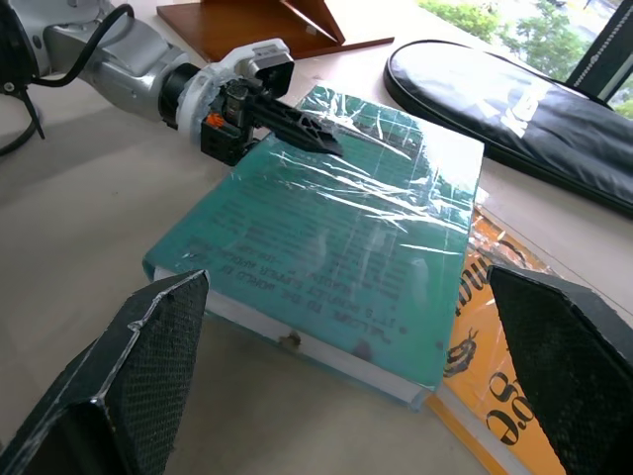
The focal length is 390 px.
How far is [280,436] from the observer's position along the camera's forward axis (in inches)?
7.92

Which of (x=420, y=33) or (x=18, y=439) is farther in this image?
(x=420, y=33)

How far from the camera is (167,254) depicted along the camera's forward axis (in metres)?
0.20

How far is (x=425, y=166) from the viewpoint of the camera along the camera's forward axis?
301 mm

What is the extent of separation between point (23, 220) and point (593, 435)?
31.7 centimetres

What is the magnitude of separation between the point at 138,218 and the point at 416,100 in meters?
0.34

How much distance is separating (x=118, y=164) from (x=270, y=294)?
7.63 inches

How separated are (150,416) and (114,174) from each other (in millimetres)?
275

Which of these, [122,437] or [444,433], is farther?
[444,433]

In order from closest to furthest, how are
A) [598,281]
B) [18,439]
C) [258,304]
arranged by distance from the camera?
[18,439] → [258,304] → [598,281]

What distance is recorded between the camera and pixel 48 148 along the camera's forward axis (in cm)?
30.3

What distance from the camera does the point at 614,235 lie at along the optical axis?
408mm

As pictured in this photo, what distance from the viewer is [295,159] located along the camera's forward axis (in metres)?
0.28

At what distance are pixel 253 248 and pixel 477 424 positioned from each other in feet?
0.54

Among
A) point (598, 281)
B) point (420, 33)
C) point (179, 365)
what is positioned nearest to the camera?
point (179, 365)

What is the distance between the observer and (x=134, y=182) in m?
0.30

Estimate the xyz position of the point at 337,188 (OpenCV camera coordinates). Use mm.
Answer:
(18, -32, 260)

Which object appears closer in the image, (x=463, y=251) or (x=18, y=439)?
(x=18, y=439)

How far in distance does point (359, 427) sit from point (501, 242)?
20.6cm

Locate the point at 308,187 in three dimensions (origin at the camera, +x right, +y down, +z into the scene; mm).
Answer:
(-2, -33, 256)

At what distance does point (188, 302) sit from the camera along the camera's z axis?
8.8 cm

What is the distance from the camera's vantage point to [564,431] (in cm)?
7.2

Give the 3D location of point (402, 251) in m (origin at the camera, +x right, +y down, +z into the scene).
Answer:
(0.053, 0.009, 0.230)
